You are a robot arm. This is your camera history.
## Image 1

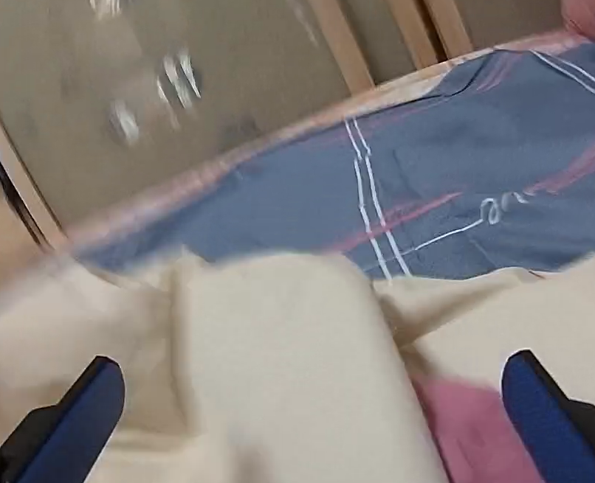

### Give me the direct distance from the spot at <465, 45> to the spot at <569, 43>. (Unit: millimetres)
In the real scene, the spot at <465, 45> and the spot at <569, 43> are separated by 273 millimetres, point to point.

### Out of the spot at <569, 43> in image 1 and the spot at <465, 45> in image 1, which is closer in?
Out of the spot at <569, 43> in image 1 and the spot at <465, 45> in image 1, closest to the camera is the spot at <569, 43> in image 1.

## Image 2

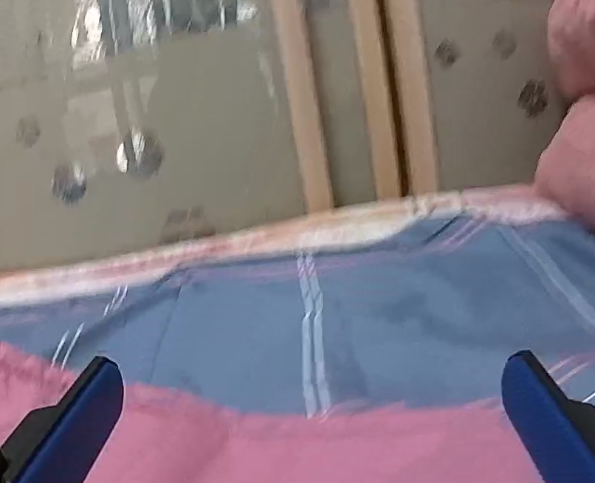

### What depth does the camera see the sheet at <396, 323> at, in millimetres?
The sheet at <396, 323> is at a depth of 491 millimetres.

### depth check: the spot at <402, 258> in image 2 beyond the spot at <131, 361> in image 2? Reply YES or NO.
YES.

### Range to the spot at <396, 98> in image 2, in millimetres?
Along the camera's viewing axis, the spot at <396, 98> in image 2 is 866 millimetres out.

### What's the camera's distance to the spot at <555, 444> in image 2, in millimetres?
The estimated depth of the spot at <555, 444> in image 2 from the camera is 79 millimetres.

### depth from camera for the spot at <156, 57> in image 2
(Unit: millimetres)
The spot at <156, 57> in image 2 has a depth from the camera of 765 millimetres.

